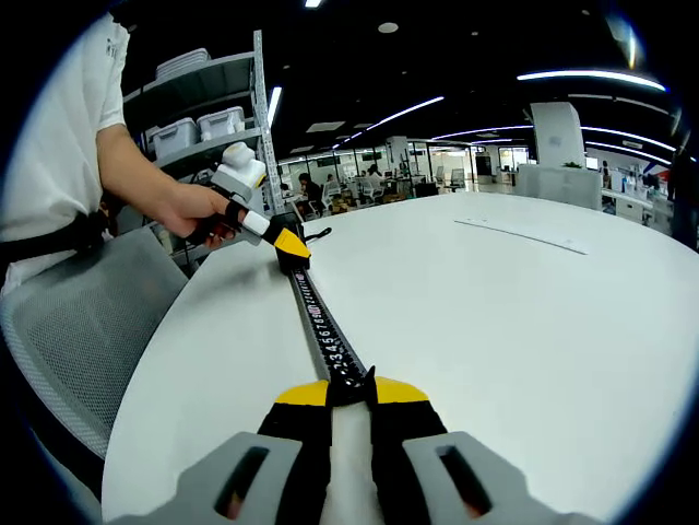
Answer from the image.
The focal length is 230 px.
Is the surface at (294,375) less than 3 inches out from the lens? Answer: No
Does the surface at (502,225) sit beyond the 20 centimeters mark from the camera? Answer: Yes
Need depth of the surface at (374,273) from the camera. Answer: Close to 27.9 centimeters.
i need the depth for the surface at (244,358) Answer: Approximately 16.4 centimeters.
